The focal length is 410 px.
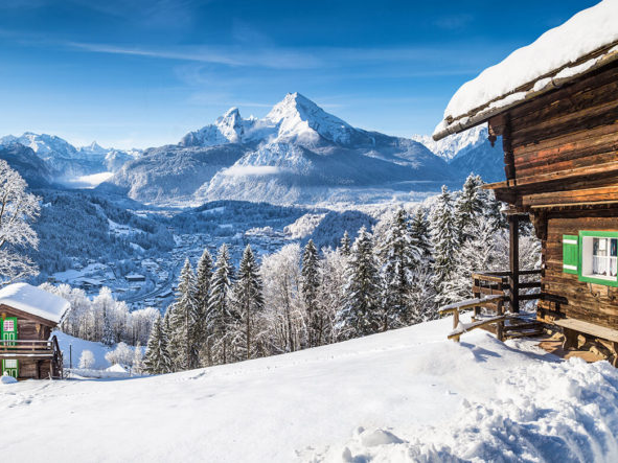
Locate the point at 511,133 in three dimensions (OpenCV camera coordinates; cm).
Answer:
(590, -290, 1291)

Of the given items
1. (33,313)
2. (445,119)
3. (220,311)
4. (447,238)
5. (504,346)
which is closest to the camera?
(504,346)

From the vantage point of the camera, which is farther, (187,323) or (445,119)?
(187,323)

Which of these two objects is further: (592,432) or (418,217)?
(418,217)

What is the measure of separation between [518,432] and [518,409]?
33.5 inches

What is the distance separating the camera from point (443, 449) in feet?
15.0

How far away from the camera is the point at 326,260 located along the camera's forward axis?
1849 inches

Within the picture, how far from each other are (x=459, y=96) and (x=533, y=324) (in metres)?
6.81

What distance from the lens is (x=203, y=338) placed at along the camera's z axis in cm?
4038

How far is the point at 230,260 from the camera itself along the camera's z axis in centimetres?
4438

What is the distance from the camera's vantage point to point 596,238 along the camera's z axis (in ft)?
36.1

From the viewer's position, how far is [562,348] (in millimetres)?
11148

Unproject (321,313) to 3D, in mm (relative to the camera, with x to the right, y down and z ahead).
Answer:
(1031, 7735, 39150)

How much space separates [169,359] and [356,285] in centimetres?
2246

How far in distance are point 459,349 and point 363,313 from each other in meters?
22.5

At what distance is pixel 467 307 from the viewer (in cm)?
1146

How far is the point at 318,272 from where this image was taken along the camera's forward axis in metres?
38.1

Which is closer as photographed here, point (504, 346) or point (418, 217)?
point (504, 346)

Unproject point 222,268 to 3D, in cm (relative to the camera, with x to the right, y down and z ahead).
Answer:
(-842, 352, 3850)

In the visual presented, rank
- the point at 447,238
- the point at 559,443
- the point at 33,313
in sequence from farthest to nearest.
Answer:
1. the point at 447,238
2. the point at 33,313
3. the point at 559,443

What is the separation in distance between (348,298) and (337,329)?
3086mm

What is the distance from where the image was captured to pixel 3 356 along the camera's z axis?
16.4m

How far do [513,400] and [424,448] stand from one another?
9.61ft
